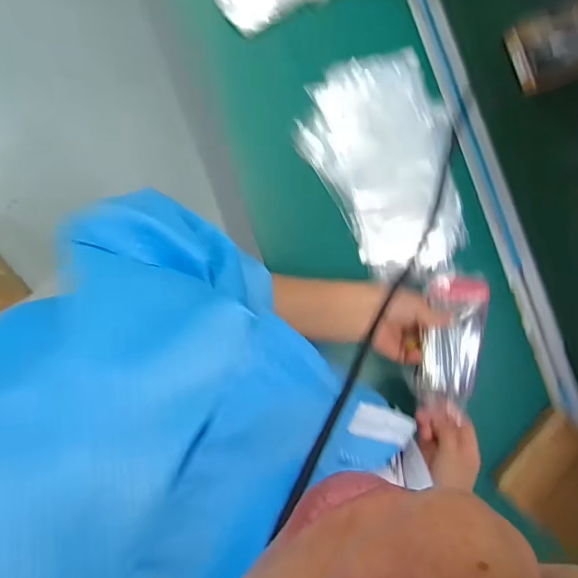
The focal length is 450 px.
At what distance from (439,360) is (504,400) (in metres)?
0.189

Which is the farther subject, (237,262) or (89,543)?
(237,262)

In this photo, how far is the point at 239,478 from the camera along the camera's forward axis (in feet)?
0.535

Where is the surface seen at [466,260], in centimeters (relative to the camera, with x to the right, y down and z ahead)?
(24.2, -3.7, 59.7)

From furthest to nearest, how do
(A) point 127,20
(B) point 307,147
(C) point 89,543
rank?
1. (A) point 127,20
2. (B) point 307,147
3. (C) point 89,543

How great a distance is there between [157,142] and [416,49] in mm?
1343

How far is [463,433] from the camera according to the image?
1.546ft

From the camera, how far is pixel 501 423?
58.6cm

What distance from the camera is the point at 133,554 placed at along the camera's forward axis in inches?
5.34

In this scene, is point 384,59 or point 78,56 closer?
point 384,59

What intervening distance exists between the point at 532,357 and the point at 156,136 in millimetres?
1574

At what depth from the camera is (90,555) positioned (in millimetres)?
133

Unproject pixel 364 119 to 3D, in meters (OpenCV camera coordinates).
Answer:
(0.100, -0.220, 0.593)

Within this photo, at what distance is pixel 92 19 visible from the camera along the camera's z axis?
1616 millimetres

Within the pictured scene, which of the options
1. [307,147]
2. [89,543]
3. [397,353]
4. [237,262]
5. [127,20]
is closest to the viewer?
[89,543]

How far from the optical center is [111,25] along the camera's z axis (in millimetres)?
1618

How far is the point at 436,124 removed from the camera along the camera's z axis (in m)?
0.604

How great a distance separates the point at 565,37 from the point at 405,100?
0.246m

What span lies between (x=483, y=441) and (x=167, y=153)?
153.0 centimetres

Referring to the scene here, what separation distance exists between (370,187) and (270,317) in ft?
1.384

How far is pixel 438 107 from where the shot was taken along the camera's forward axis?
2.000 ft

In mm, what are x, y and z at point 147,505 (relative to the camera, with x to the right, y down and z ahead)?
(-44, 68, 142)
